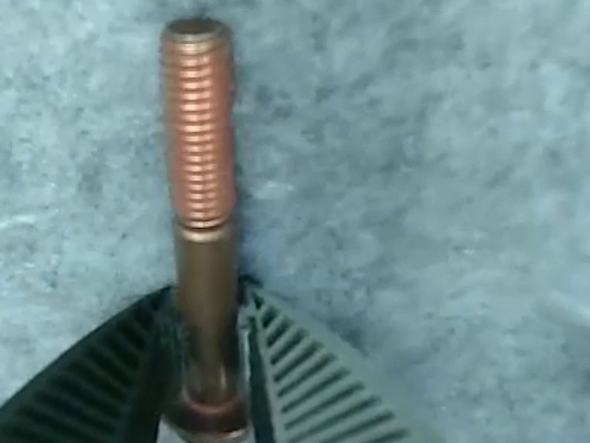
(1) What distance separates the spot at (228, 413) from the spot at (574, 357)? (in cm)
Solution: 6.1
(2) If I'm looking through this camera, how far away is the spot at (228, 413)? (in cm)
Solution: 12.1
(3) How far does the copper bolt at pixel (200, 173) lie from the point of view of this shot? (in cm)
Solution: 9.4
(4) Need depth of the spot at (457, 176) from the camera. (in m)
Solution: 0.103
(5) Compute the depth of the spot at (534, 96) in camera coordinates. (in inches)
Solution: 3.7
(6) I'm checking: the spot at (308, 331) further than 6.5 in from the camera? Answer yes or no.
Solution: No.
